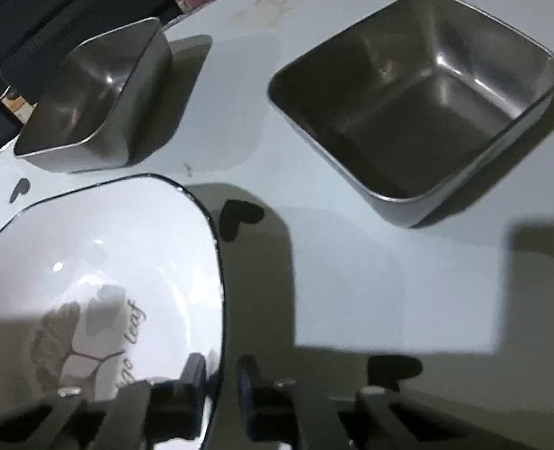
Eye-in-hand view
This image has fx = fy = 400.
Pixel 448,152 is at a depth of 20.5cm.
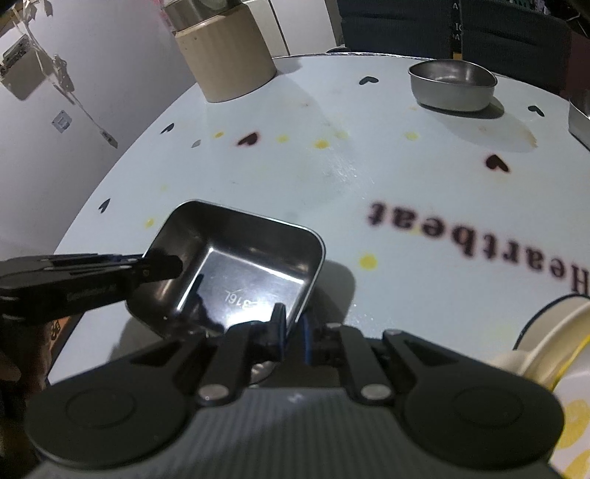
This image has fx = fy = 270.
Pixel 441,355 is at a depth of 6.8cm.
